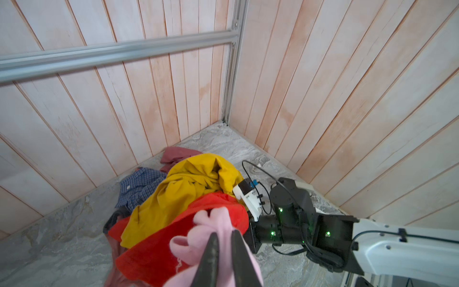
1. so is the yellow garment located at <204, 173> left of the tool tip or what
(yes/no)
Yes
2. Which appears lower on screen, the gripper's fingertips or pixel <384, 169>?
The gripper's fingertips
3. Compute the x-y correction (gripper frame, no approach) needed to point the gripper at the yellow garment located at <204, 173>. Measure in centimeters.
4.7 centimeters left, then 14.4 centimeters down
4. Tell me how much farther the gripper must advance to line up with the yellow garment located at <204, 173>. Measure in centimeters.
About 26.4 centimeters
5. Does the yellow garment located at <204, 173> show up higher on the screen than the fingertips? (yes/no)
Yes
